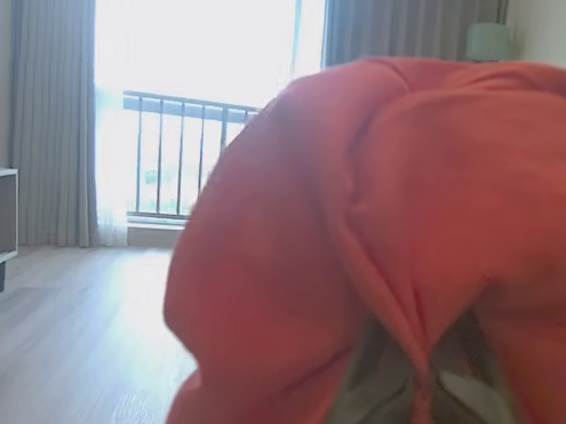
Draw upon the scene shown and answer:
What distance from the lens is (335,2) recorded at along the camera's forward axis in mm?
3430

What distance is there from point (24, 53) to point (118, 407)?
7.613ft

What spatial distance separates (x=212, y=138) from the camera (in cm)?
356.7

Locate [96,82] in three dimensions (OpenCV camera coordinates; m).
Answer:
(-0.939, -0.670, 3.303)

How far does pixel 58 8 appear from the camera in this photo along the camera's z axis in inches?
127.45

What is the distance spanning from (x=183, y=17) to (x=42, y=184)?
3.885 ft

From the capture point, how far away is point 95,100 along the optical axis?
3.301 metres

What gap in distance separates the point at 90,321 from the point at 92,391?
577mm

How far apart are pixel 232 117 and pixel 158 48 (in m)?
0.537

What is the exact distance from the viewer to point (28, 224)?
3.320m

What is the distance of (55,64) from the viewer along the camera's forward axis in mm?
3259

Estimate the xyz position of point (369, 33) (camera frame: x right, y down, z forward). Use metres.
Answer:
(0.522, -1.092, 3.467)

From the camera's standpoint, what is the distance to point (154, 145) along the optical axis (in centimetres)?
355.2

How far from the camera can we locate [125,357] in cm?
183.4

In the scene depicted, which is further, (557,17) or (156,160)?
(156,160)

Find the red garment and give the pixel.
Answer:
(488,217)
